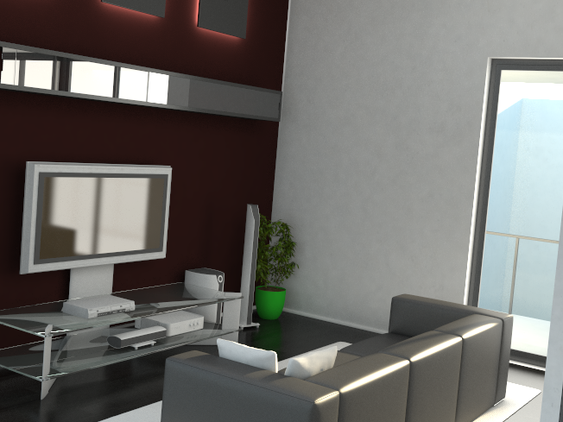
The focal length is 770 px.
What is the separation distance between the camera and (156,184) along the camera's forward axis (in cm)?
650

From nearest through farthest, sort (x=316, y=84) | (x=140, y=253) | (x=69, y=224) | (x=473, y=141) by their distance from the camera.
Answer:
(x=69, y=224), (x=140, y=253), (x=473, y=141), (x=316, y=84)

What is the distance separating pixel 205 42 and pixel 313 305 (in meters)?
2.87

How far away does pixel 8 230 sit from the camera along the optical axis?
5.62 m

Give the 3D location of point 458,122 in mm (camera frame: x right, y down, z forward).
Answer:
(1633, -811, 6960)

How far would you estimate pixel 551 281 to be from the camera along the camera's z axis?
21.7 feet

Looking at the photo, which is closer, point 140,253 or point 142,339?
point 142,339

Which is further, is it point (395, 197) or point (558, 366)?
point (395, 197)

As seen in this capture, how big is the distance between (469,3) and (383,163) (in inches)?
66.8

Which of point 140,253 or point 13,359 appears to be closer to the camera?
point 13,359

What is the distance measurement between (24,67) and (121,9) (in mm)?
1265

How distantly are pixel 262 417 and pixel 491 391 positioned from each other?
2428mm

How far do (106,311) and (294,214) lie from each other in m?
2.91

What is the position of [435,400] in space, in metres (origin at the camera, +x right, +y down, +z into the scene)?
(0.91, 1.13, 4.52)

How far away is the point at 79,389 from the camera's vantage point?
5297 millimetres

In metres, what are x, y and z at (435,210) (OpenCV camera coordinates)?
(1.45, -0.01, 7.12)

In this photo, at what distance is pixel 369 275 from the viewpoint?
7.56 meters

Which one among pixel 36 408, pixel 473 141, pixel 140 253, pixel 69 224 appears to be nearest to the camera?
pixel 36 408

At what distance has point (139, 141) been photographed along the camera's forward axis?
6.55 meters

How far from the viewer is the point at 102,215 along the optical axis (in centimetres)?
606

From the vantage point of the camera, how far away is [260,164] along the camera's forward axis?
7959 millimetres

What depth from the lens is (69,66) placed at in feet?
18.1

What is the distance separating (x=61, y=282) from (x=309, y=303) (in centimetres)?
279
